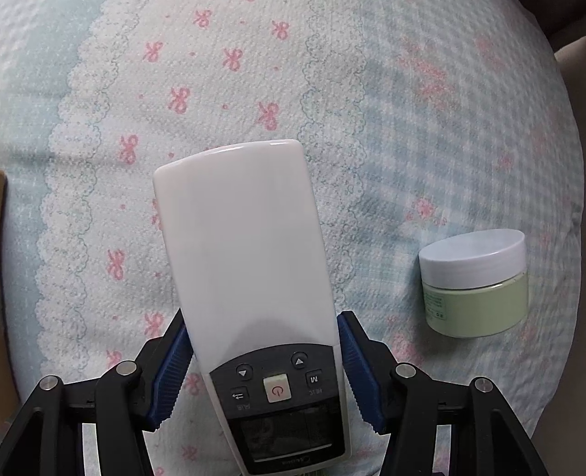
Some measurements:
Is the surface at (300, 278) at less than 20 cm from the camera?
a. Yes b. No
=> a. Yes
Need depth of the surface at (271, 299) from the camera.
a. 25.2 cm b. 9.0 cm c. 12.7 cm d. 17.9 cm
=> b. 9.0 cm
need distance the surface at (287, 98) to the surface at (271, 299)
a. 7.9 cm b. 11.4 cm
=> b. 11.4 cm
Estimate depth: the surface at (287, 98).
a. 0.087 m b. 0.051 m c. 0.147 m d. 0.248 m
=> c. 0.147 m
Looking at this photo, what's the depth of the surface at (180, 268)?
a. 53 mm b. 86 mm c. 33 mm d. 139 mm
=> b. 86 mm
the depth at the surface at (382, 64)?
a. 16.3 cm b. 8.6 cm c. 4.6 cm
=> a. 16.3 cm
